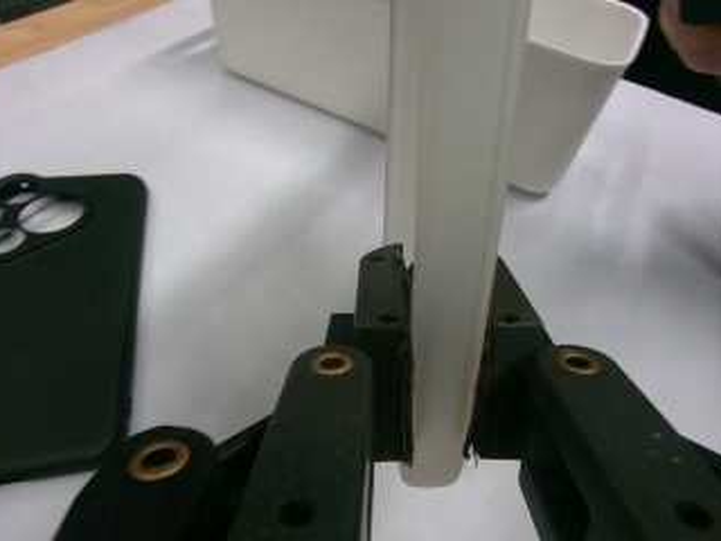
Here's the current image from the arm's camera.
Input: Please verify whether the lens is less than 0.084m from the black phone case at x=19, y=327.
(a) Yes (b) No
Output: b
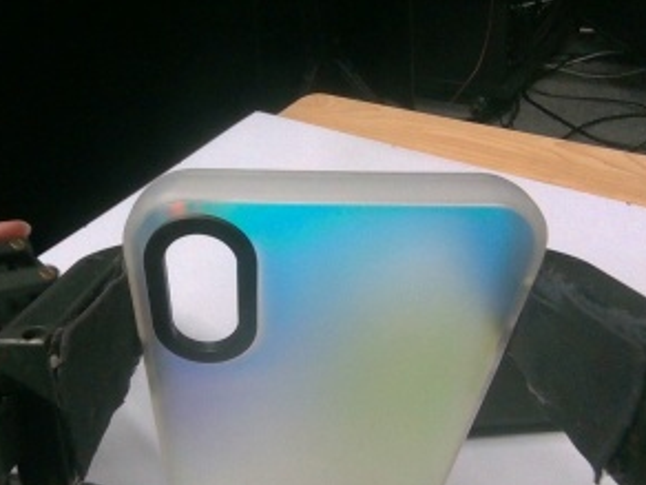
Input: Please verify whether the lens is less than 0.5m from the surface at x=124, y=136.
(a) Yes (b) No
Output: b
